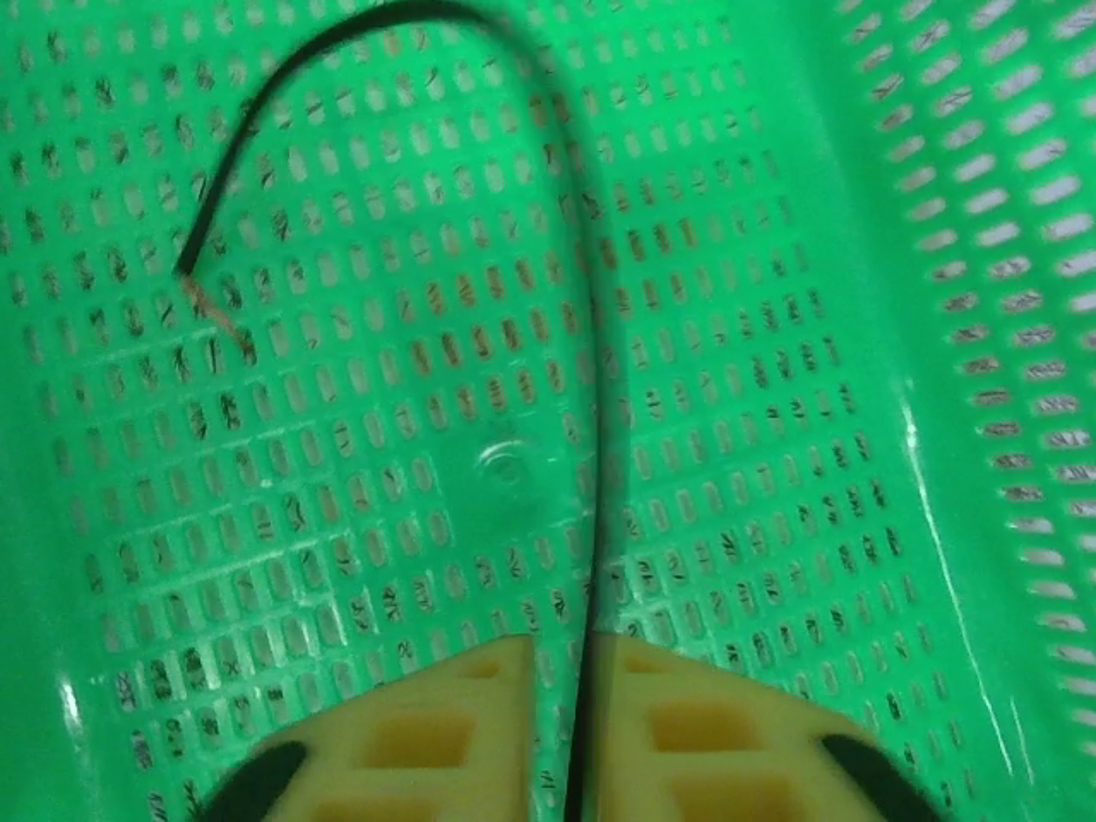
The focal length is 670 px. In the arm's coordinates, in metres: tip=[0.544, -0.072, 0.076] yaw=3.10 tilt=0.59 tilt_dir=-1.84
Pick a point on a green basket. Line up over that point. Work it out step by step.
Green basket: pixel (839, 209)
Going straight down, the gripper lands at: (523, 611)
Offset right in the image ≈ 0.075 m
Offset up in the image ≈ 0.090 m
Image right, in the arm's axes = (cos(yaw), sin(yaw)) = (cos(3.10), sin(3.10)) = (-0.999, 0.042)
Image up, in the arm's axes = (-sin(yaw), cos(yaw)) = (-0.042, -0.999)
Move = offset right × image right + offset up × image up = 0.075 × (-0.999, 0.042) + 0.090 × (-0.042, -0.999) = (-0.079, -0.087) m
New position = tip + move = (0.544, -0.072) + (-0.079, -0.087) = (0.465, -0.159) m
Distance to move = √((-0.079)² + (-0.087)²) = 0.118 m
Lined up already (within 0.02 m)? 0.118 ≥ 0.02, so no
